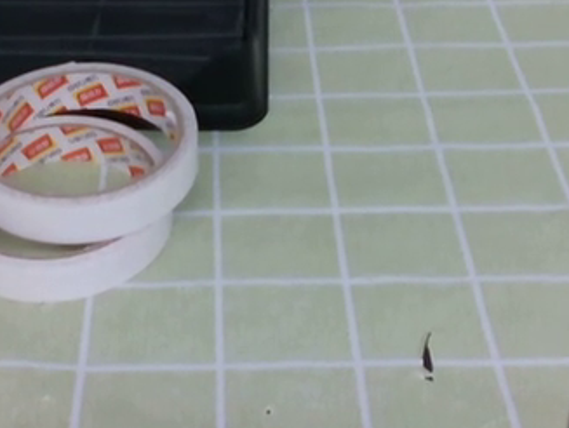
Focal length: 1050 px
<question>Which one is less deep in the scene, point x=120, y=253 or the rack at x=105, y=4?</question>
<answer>point x=120, y=253</answer>
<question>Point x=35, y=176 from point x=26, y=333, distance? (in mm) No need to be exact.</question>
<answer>83</answer>
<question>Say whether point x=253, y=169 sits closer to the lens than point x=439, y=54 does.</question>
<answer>yes</answer>
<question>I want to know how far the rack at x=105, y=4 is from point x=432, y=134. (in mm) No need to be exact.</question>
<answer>165</answer>
